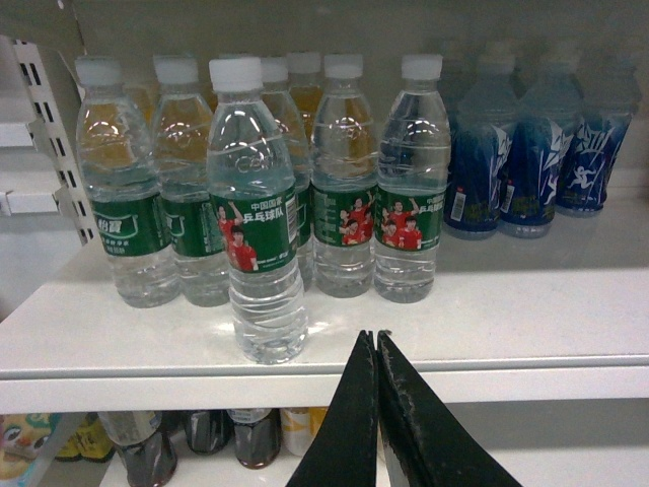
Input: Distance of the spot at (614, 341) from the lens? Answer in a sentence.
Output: It's roughly 0.360 m from the lens.
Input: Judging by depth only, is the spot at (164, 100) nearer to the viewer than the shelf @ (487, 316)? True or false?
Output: true
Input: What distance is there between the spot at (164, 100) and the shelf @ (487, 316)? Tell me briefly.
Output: 0.347 m or so.
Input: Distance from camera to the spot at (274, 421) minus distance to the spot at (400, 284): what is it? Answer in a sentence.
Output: The spot at (274, 421) is farther by 0.134 m.
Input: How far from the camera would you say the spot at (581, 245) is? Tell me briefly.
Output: 0.515 m, roughly.
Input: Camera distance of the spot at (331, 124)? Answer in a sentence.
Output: The depth is 0.343 m.
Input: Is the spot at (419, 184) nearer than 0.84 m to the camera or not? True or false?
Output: true
